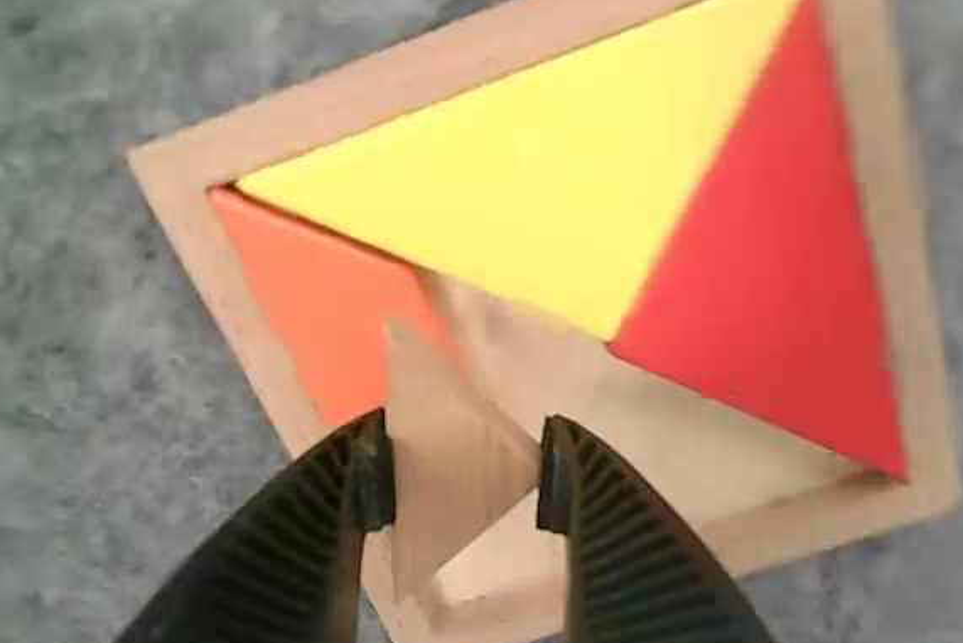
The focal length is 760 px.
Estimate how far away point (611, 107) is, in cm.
12.4
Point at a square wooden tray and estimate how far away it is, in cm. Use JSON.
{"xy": [503, 39], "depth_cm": 11.9}
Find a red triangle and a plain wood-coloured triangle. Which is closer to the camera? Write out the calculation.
Red triangle: pixel (773, 267), depth ≈ 13.6 cm
Plain wood-coloured triangle: pixel (444, 409), depth ≈ 11.5 cm
Compare the depths: 11.5 < 13.6
Closer: plain wood-coloured triangle
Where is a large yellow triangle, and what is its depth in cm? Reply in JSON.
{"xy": [570, 166], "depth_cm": 12.7}
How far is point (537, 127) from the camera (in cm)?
12.4
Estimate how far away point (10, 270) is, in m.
0.133
